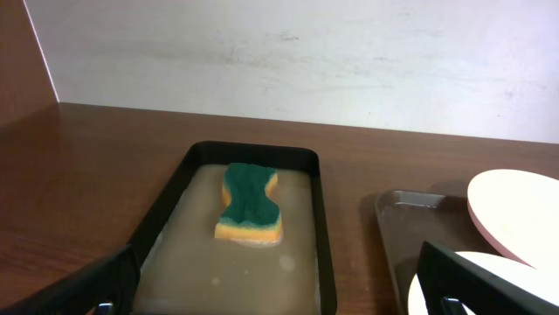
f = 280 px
Please give the horizontal and the vertical move that line up the jaws with the white plate seen at (530, 279). Answer: 24.9 cm to the right, then 15.8 cm down
Distance from the jaw tips to the sponge along the approach axis? Answer: 17.4 cm
Should the TCP slide left or right to align with the sponge? Answer: Left
How far is the white plate seen at (530, 279) in front of your fingers, counting only the direction they point? Answer: 12.8 cm
